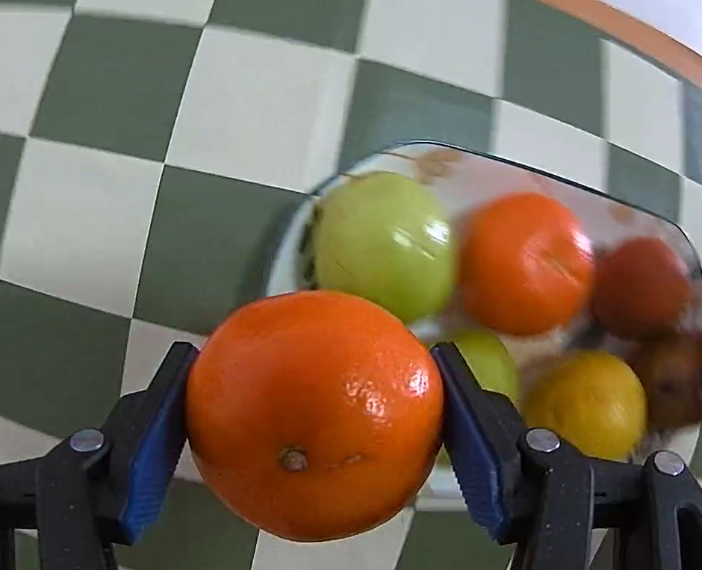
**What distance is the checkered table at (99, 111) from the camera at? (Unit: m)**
About 0.190m.

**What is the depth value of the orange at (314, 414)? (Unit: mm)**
That's 89mm.

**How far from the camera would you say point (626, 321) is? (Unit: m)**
Estimated at 0.201m.

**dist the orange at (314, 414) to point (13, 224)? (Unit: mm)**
197mm

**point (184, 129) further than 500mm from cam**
no

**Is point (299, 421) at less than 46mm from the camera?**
no

